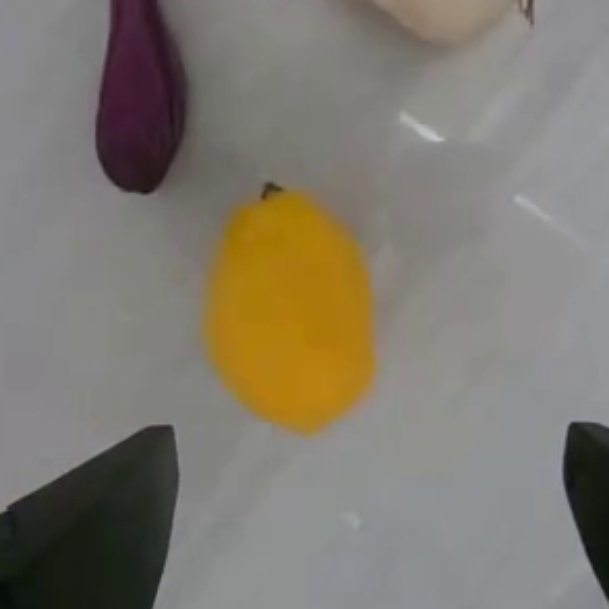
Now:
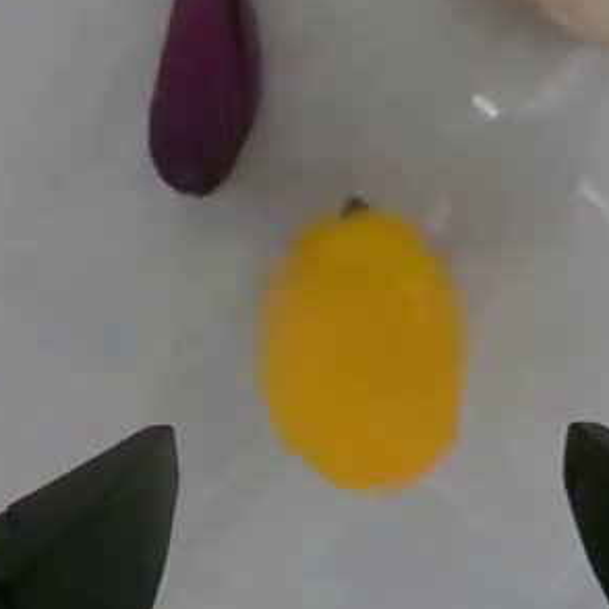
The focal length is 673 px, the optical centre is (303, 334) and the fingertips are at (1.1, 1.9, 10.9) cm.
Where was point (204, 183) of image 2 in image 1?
[145, 179]
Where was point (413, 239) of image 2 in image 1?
[321, 212]
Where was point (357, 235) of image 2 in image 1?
[275, 212]
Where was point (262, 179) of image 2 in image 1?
[199, 184]
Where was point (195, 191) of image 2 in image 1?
[139, 189]
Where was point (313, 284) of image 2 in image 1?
[242, 256]
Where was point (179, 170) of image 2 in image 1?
[123, 169]
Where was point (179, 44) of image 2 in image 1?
[115, 68]
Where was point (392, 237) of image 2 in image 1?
[303, 210]
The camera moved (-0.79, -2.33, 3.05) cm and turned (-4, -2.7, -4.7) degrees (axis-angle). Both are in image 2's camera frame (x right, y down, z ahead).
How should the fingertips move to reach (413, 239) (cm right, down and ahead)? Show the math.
In image 1: (321, 212)
Lens distortion: small
With the camera's turn undone = (321, 212) rotated by (4, 2.7, 4.7) degrees = (365, 166)
Shift in y = 166 - 239 = -73 px
Pixels from centre = 166 - 334 = -168 px
Depth = (focal length * move down - pixels from centre * move ahead) / shift = (673 * (-2.33) - (-168) * 3.05) / (-73) = (-1568.09 - (-512.4)) / (-73) = -1055.69 / (-73) = 14.5 cm
Right of the camera = (x - centre x) * depth / focal length = (413 - 303) * 14.5 / 673 = 2.4 cm
Down from the camera = (y - centre y) * depth / focal length = (239 - 334) * 14.5 / 673 = -2.0 cm
From the fingertips = (right, down, depth) - fingertips = (2.4, -2.0, 14.5) - (1.1, 1.9, 10.9) = (1.3, -3.9, 3.6) cm
Between the fingers? no
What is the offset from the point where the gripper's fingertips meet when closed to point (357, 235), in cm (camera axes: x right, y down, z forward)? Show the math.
In image 1: (275, 212)
Lens distortion: small
With the camera's turn undone = (275, 212) rotated by (4, 2.7, 4.7) degrees = (319, 162)
Shift in y = 162 - 235 = -73 px
Pixels from centre = 162 - 334 = -172 px
Depth = (focal length * move down - pixels from centre * move ahead) / shift = (673 * (-2.33) - (-172) * 3.05) / (-73) = (-1568.09 - (-524.6)) / (-73) = -1043.49 / (-73) = 14.3 cm
Right of the camera = (x - centre x) * depth / focal length = (357 - 303) * 14.3 / 673 = 1.1 cm
Down from the camera = (y - centre y) * depth / focal length = (235 - 334) * 14.3 / 673 = -2.1 cm
From the fingertips = (right, down, depth) - fingertips = (1.1, -2.1, 14.3) - (1.1, 1.9, 10.9) = (0.0, -4.0, 3.4) cm
Between the fingers? no
